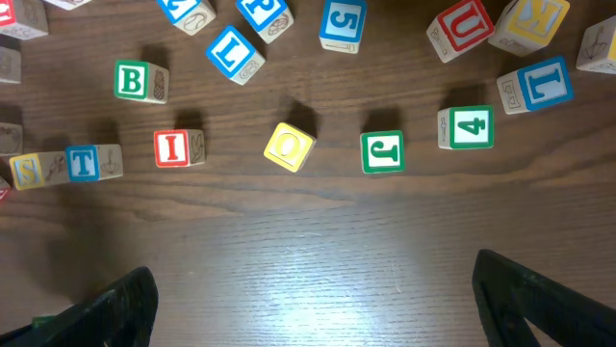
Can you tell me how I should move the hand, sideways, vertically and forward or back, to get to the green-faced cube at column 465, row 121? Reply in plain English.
The green-faced cube at column 465, row 121 is 11.3 cm right, 1.2 cm up and 14.5 cm forward.
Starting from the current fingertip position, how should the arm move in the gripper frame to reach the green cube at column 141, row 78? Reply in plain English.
It needs 13.2 cm left, 3.6 cm up and 18.6 cm forward.
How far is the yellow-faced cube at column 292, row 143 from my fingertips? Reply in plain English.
The fingertips are 15.5 cm from the yellow-faced cube at column 292, row 143.
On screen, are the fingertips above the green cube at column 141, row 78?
No.
